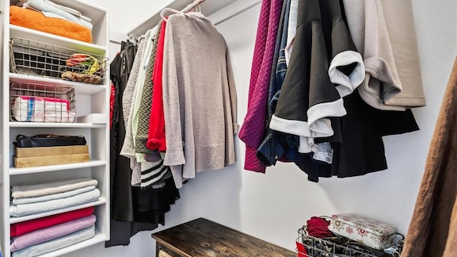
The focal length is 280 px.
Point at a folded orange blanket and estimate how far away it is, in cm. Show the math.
Pixel: (48, 24)
Opposite edges: (10, 13), (92, 36)
Apparent size = √((92 − 10)² + (36 − 13)²) = 85 px
Real size ≈ 39.4 cm
Depth = focal length × real size ÷ apparent size = 280 × 39.4 ÷ 85 = 129.8 cm
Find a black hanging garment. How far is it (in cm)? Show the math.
Pixel: (121, 189)
Opposite edges: (121, 43), (137, 232)
Apparent size = √((137 − 121)² + (232 − 43)²) = 190 px
Real size ≈ 104.6 cm
Depth = focal length × real size ÷ apparent size = 280 × 104.6 ÷ 190 = 154.1 cm
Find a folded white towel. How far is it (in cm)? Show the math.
Pixel: (53, 204)
Opposite edges: (10, 212), (99, 195)
Apparent size = √((99 − 10)² + (212 − 195)²) = 91 px
Real size ≈ 42.1 cm
Depth = focal length × real size ÷ apparent size = 280 × 42.1 ÷ 91 = 129.5 cm
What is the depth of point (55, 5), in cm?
132.7
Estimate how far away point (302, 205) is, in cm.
118.6
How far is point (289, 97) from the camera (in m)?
0.722
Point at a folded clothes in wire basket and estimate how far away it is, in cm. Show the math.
Pixel: (56, 62)
Opposite edges: (10, 52), (105, 71)
Apparent size = √((105 − 10)² + (71 − 52)²) = 97 px
Real size ≈ 47.7 cm
Depth = focal length × real size ÷ apparent size = 280 × 47.7 ÷ 97 = 137.7 cm
